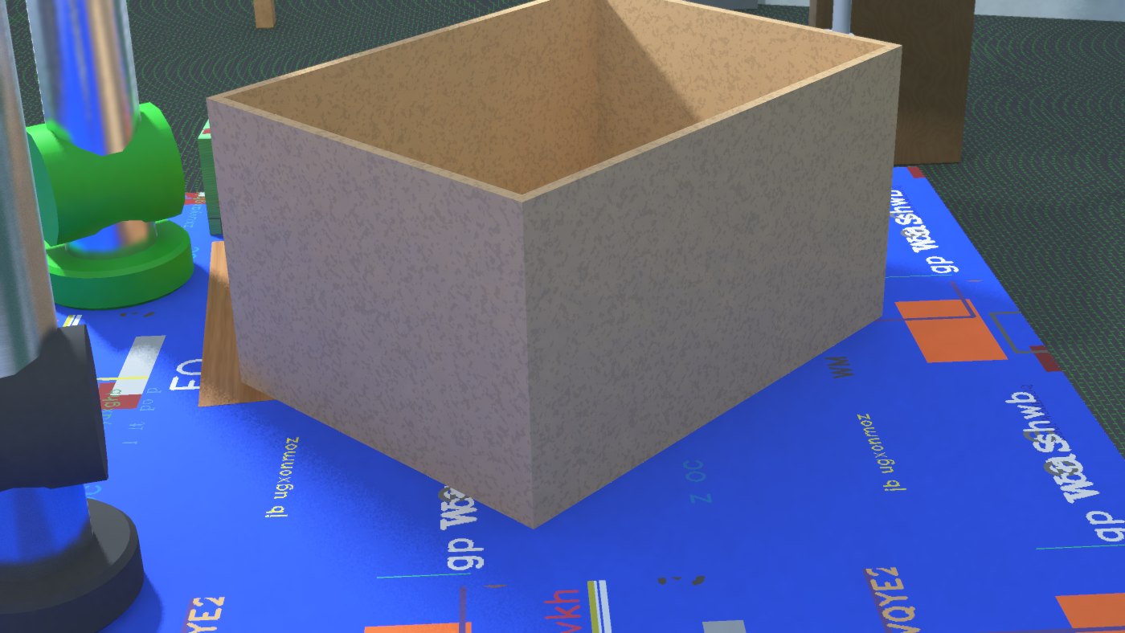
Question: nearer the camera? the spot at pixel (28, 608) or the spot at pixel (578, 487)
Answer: spot at pixel (28, 608)

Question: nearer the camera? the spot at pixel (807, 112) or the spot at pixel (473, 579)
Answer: spot at pixel (473, 579)

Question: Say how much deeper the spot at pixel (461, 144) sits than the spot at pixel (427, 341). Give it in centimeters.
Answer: 26.5

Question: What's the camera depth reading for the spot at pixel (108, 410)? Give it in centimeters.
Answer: 114.0

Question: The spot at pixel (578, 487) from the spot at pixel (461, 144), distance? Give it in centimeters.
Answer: 36.4

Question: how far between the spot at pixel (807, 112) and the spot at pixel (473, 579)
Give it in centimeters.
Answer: 39.8

